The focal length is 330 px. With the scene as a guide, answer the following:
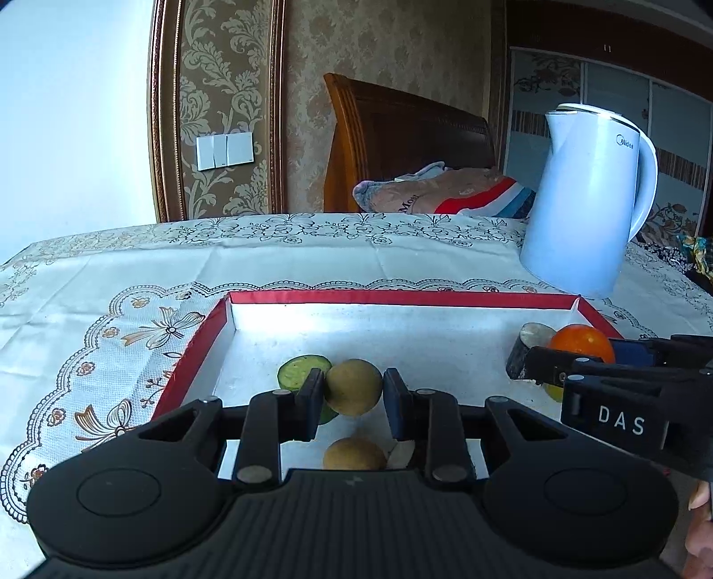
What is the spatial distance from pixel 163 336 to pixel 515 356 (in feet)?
0.896

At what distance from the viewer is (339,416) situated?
0.190 meters

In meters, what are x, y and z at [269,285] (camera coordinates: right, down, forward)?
(-0.085, -0.011, 0.331)

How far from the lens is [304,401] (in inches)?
4.29

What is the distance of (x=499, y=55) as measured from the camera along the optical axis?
7.198 ft

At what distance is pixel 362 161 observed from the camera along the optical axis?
111.8cm

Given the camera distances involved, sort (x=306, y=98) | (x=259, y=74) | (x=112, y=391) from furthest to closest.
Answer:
(x=306, y=98)
(x=259, y=74)
(x=112, y=391)

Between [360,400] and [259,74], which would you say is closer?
[360,400]

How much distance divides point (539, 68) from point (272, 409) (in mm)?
3954

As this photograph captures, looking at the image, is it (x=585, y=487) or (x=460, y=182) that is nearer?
(x=585, y=487)

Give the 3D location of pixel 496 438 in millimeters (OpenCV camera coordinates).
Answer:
(38, 37, 77)

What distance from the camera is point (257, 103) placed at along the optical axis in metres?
0.809

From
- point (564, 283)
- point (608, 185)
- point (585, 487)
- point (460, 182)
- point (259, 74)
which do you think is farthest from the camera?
point (460, 182)

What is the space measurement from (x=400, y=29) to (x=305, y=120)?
805mm

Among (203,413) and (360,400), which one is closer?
(203,413)

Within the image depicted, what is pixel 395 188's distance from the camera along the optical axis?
1105mm

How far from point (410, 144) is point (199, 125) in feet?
3.167

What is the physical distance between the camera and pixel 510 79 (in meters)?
2.713

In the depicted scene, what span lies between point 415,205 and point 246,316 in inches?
34.18

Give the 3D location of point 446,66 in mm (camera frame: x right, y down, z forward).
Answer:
(567, -1400, 1625)

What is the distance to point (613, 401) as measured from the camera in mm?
86

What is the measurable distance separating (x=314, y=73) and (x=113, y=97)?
27.27 inches

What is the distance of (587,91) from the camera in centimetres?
227.1
